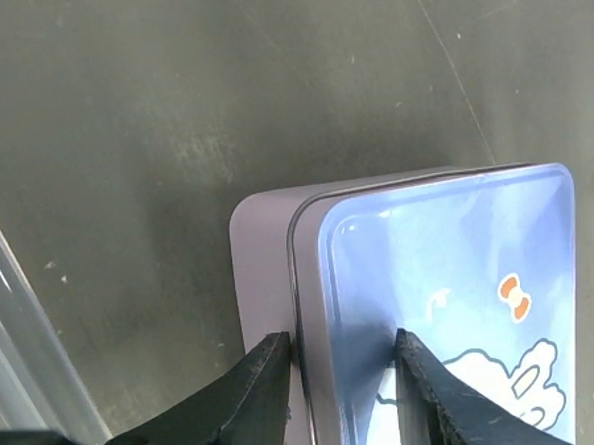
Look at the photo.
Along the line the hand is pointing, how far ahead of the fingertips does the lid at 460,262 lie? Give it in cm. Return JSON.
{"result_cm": 2.5}
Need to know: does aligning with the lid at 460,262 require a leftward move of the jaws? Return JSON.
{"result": false}
